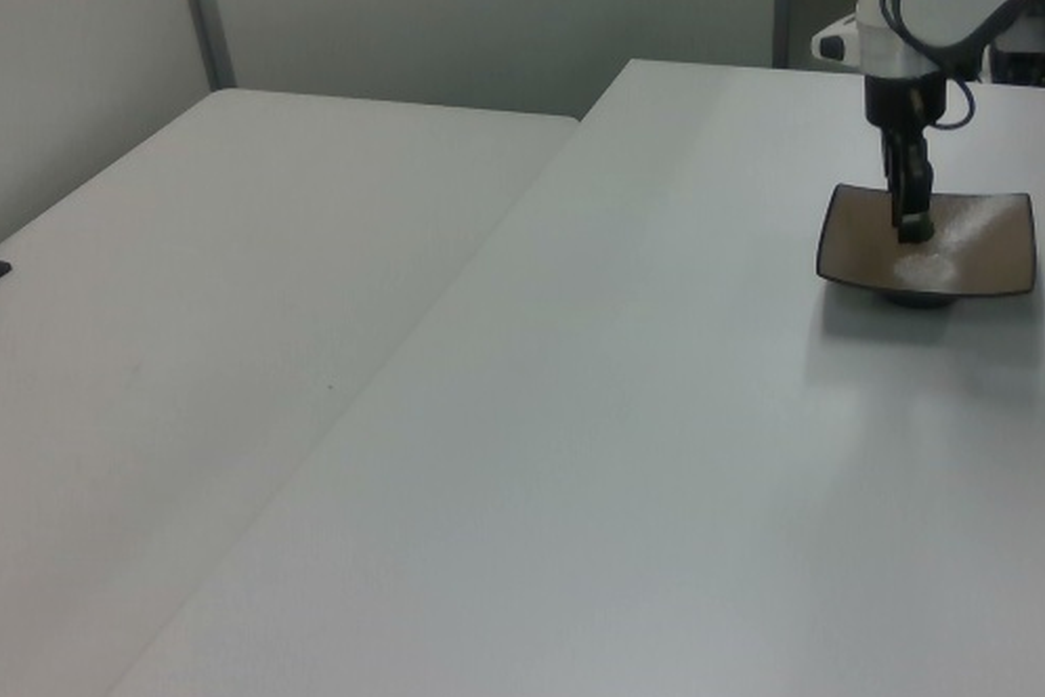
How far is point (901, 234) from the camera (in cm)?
129.4
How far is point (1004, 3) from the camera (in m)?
1.002
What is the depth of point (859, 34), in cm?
118.7
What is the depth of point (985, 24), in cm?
101.8
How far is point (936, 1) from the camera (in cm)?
102.0
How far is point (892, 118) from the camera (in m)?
1.210
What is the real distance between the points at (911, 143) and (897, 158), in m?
0.030
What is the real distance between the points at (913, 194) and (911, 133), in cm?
5.8
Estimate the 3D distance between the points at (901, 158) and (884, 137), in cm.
4.5
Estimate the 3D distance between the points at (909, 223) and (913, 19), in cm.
27.9
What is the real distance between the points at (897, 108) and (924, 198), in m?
0.093
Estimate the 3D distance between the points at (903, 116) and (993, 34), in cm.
18.3
